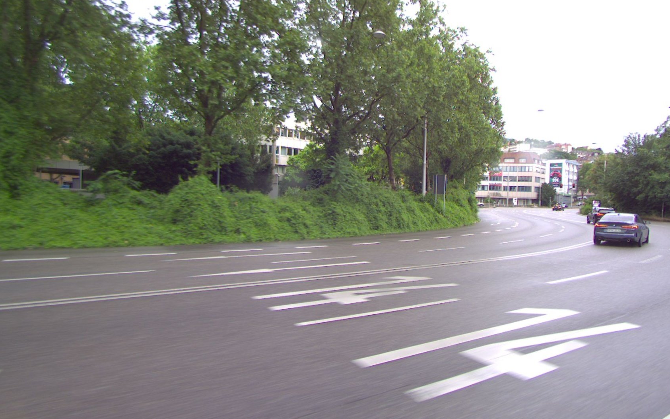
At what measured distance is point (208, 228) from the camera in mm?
18248

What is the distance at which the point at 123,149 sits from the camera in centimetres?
2872

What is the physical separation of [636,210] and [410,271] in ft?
200

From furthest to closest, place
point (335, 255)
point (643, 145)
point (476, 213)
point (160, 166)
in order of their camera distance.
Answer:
point (643, 145) → point (476, 213) → point (160, 166) → point (335, 255)

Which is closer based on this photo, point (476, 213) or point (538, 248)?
point (538, 248)

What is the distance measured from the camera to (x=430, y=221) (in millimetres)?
29733

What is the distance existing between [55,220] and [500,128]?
51019mm

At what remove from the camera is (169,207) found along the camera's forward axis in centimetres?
1812

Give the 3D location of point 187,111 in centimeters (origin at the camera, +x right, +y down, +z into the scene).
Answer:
(-962, -615, 2598)

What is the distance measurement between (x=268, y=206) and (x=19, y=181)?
10888 millimetres

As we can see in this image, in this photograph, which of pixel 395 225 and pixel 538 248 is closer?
pixel 538 248

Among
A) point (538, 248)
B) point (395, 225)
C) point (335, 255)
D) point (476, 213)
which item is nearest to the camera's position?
point (335, 255)

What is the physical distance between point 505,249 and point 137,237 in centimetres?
1461

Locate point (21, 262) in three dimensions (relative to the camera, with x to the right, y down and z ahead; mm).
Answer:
(-8078, 1315, 10488)

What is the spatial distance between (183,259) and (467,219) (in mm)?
30285

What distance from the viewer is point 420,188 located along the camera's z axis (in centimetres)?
3414

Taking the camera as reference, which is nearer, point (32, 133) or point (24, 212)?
point (24, 212)

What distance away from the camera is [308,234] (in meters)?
20.8

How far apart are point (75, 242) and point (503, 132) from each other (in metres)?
51.0

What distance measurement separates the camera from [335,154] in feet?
74.2

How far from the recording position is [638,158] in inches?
2103

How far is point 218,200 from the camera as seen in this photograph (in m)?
18.8

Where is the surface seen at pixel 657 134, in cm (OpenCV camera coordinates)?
(5373, -1203, 6275)
